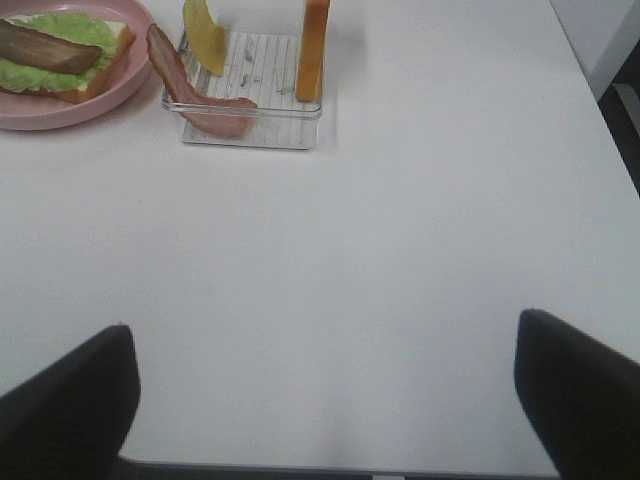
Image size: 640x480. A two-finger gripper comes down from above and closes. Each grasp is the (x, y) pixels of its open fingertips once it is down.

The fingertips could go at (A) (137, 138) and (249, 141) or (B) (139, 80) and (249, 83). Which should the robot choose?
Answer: B

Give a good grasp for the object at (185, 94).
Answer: [[149, 87], [255, 82]]

